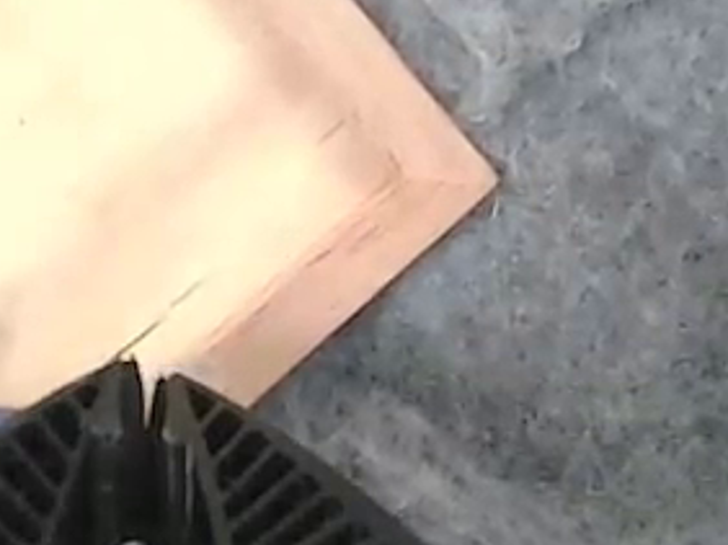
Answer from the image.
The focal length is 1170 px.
Query: Point column 339, row 19 is how far from the camera, in centimeters? Digits only.
Result: 17.0
Query: I'd like to know the distance between point column 339, row 19 and point column 561, row 40. (in centimeters) Digits only.
Result: 3.4
Query: Need to know the nearer one: point column 638, row 339 or point column 19, row 65.
Result: point column 19, row 65
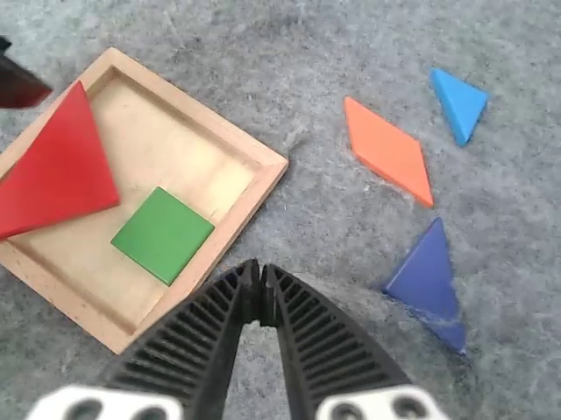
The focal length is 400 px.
Query: The light blue triangle at pixel column 460, row 104 is how far from the camera, in centimeters? Digits only.
Result: 21.8
Query: I'd like to know the distance between the light blue triangle at pixel column 460, row 104 and the dark blue triangle at pixel column 425, row 272. (in centimeters) Digits only.
Result: 9.6
Query: Need to know the nearer one: the dark blue triangle at pixel column 425, row 272 or point column 133, row 353.
Result: point column 133, row 353
